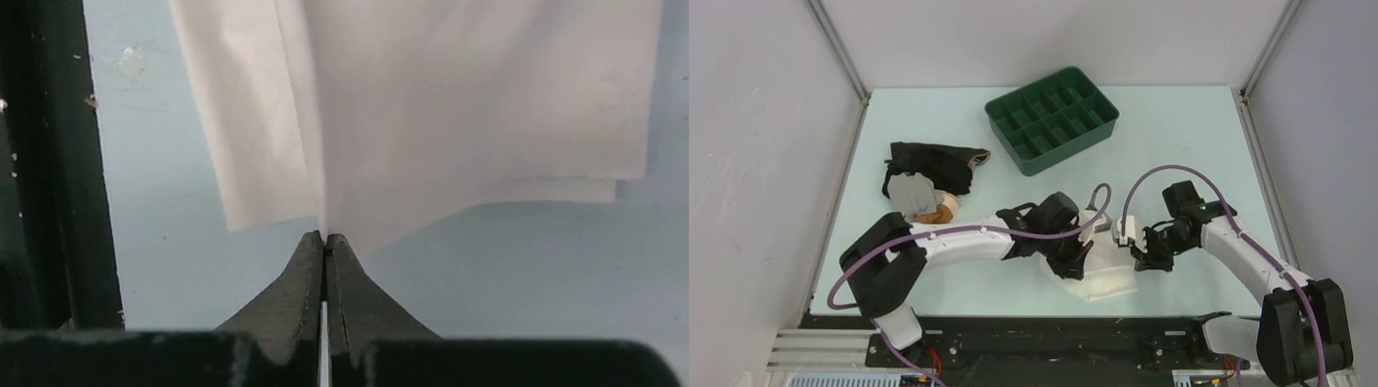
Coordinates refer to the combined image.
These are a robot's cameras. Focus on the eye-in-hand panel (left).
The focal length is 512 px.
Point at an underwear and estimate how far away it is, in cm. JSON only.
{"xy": [454, 41], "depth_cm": 18.0}
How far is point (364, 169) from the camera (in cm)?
19.1
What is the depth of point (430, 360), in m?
0.033
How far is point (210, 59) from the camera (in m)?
0.190
